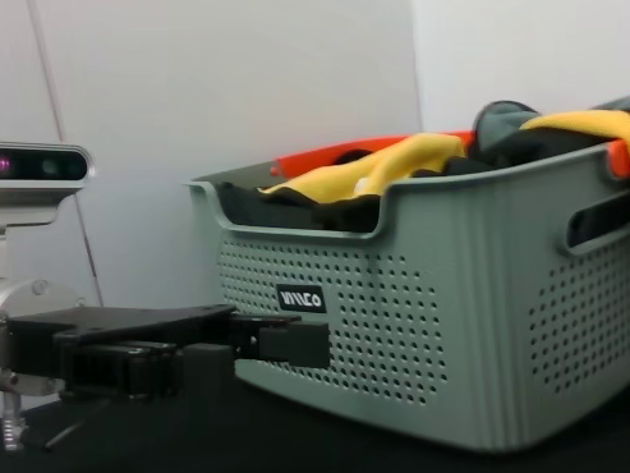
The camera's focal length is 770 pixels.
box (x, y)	(459, 317)
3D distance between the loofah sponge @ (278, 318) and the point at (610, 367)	Not in frame
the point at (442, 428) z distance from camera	530 millimetres
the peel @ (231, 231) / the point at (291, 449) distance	Peel not visible
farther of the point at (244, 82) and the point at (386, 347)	The point at (244, 82)
